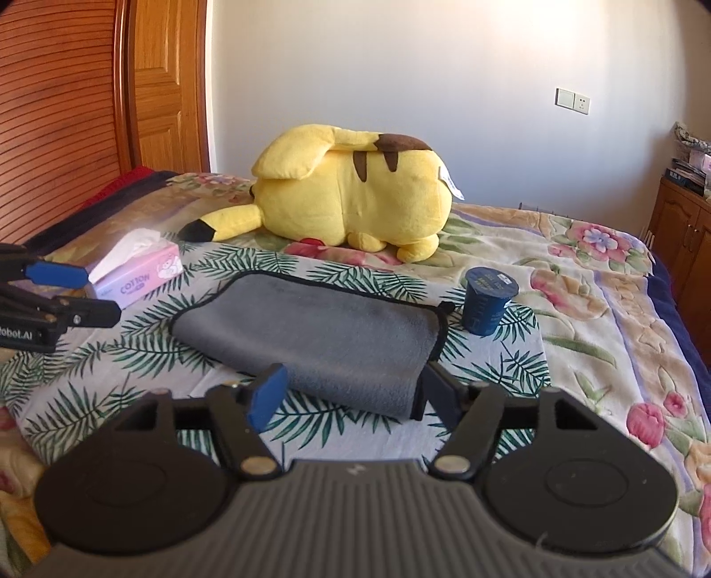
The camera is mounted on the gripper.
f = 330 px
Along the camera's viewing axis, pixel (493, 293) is 0.36 meters out.
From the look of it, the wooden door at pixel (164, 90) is 1.23 meters from the camera.
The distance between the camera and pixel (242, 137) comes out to 1.67 meters.
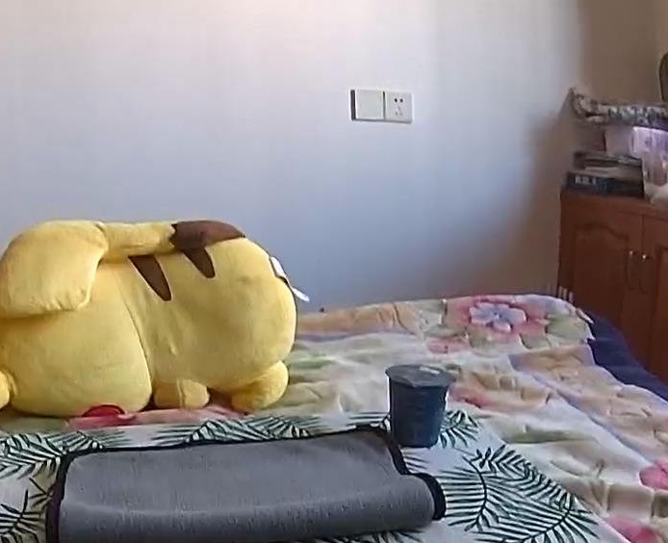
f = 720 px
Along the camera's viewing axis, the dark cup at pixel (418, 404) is 0.67 meters out.
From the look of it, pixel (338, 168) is 1.92 meters from the camera.
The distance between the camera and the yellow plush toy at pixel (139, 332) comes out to 0.79 meters.
